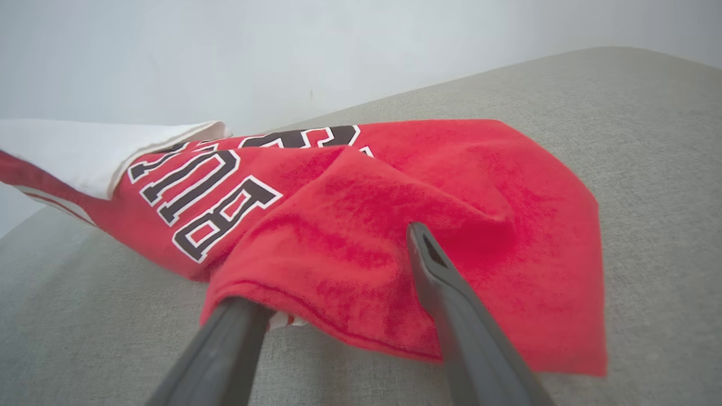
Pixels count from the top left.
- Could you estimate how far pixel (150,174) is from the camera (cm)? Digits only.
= 17
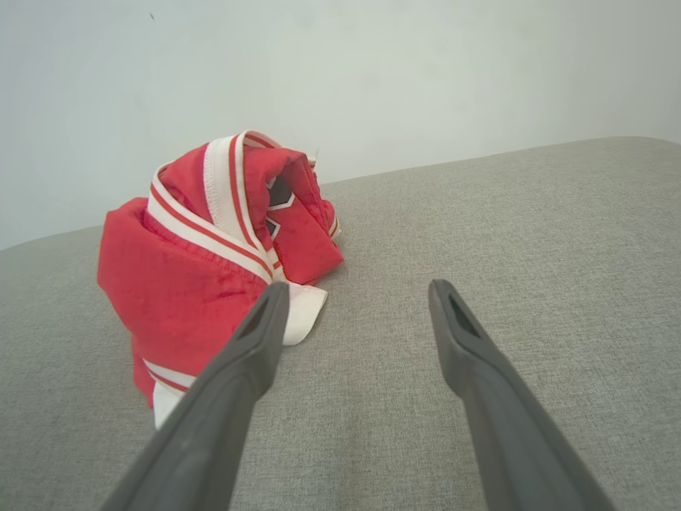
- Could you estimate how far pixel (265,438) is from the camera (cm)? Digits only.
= 18
